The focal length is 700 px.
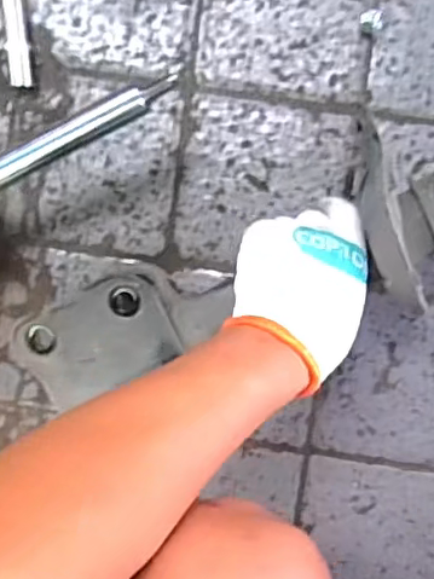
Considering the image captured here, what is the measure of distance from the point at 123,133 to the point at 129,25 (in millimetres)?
93

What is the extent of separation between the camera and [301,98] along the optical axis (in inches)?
24.87

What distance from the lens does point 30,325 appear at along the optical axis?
584 millimetres

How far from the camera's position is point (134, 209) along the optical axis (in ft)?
2.125

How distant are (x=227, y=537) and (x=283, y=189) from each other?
0.353 m

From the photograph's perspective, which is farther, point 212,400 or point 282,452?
point 282,452

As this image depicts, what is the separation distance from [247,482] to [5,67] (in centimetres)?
42.9

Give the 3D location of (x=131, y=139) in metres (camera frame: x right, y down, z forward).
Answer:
(-0.075, -0.132, 0.648)

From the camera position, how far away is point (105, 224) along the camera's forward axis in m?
0.650

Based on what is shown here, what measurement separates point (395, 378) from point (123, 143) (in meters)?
0.324

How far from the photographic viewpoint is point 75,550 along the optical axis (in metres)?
0.320

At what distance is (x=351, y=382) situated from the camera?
622mm

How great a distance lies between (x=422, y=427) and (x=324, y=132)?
280mm

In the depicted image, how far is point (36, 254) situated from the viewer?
25.92 inches

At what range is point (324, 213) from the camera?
0.527 m

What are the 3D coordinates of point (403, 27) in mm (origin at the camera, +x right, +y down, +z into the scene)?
(166, -230, 624)

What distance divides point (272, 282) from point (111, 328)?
162 millimetres

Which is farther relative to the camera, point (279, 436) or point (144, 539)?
point (279, 436)

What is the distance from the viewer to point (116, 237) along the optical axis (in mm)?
649

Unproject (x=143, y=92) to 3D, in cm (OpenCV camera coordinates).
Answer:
(-5.3, -14.4, 53.9)
